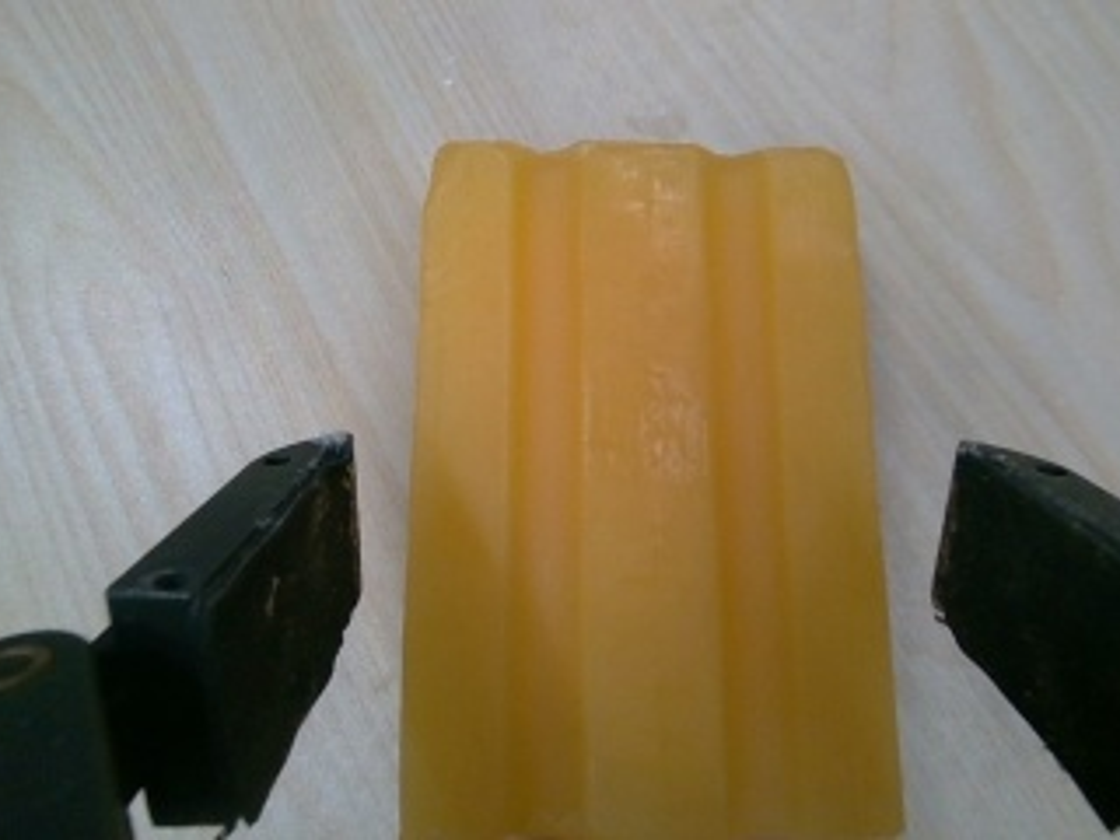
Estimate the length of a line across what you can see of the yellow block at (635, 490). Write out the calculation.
Physical size ≈ 7.0 cm
Edge pixels: (414, 490), (876, 490)
Apparent size = 876 - 414 = 462 px
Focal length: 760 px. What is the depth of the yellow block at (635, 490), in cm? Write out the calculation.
Distance = focal length * physical size / apparent size = 760 * 7.0 / 462 = 11.5 cm
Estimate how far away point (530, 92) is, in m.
0.160
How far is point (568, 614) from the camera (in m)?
0.109
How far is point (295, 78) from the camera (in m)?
0.159
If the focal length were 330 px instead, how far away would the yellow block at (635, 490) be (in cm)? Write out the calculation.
Distance = focal length * physical size / apparent size = 330 * 7.0 / 462 = 5.0 cm
